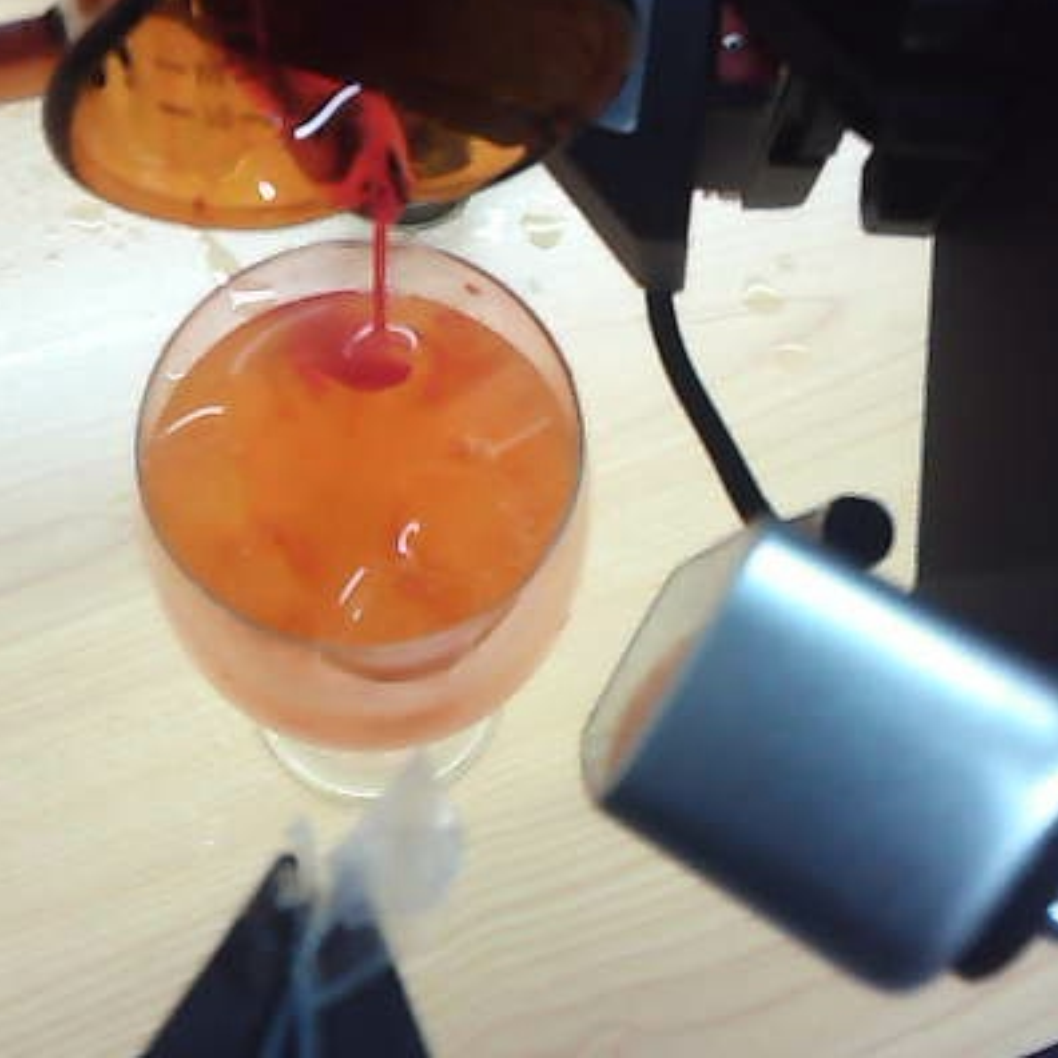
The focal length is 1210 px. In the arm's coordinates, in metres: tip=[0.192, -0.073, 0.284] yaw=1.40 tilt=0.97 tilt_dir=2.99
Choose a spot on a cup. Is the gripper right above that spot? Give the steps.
Cup: at (367, 551)
Going straight down, the gripper lands at: (418, 993)
Gap right in the image ≈ -0.003 m
Gap up in the image ≈ 0.056 m
Image right, in the arm's axes = (cos(yaw), sin(yaw)) = (cos(1.40), sin(1.40)) = (0.170, 0.985)
Image up, in the arm's axes = (-sin(yaw), cos(yaw)) = (-0.985, 0.170)
Move = gap right × image right + gap up × image up = -0.003 × (0.170, 0.985) + 0.056 × (-0.985, 0.170) = (-0.056, 0.007) m
Target = tip + move = (0.192, -0.073) + (-0.056, 0.007) = (0.136, -0.066) m
Distance to move = √((-0.056)² + 0.007²) = 0.056 m
Lined up (within 0.02 m)? 0.056 ≥ 0.02, so no
